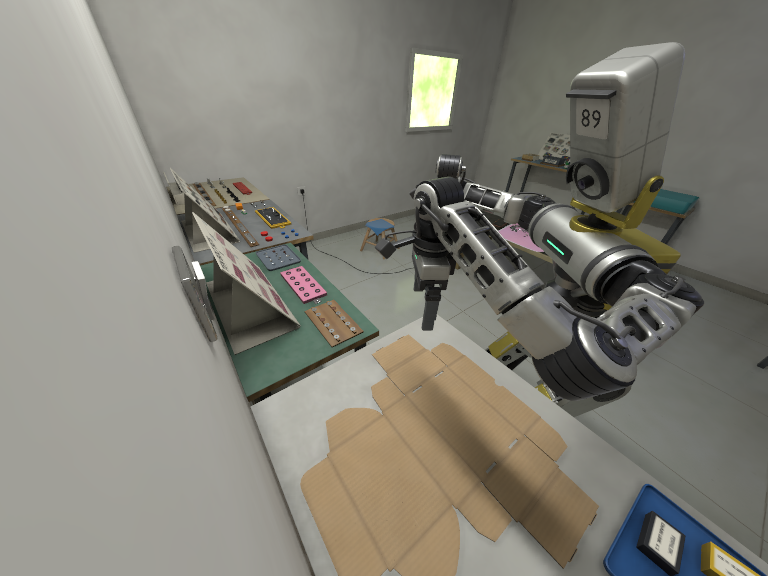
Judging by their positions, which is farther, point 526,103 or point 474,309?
point 526,103

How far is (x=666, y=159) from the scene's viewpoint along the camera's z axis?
2568 millimetres

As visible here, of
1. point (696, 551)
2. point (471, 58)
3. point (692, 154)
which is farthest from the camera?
point (471, 58)

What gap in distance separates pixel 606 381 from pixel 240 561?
34.6cm

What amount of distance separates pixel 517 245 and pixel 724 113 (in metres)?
2.157

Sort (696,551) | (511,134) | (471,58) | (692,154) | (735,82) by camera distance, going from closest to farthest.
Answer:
(696,551) → (735,82) → (692,154) → (471,58) → (511,134)

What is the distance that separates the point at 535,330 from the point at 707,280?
3658 mm

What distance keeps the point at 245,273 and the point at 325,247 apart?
2.186 m

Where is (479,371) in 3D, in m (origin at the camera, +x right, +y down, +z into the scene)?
(0.256, 0.224, 0.743)

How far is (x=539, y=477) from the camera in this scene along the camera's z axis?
542 mm

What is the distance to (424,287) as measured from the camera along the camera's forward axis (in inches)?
18.19

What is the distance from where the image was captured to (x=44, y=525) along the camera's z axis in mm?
29

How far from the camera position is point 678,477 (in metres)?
1.259

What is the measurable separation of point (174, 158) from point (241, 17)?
1.068m

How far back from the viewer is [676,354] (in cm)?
186.9

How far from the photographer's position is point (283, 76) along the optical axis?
2.187m

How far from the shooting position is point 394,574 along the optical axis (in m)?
0.429

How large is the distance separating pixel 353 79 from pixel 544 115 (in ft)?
7.444

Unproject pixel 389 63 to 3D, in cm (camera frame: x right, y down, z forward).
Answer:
(5.2, -213.3, 263.0)

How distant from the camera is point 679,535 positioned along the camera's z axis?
45.9cm

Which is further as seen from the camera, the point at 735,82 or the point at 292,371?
the point at 735,82

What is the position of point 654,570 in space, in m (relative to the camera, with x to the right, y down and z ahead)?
(0.430, 0.449, 0.440)

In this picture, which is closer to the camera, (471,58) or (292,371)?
(292,371)
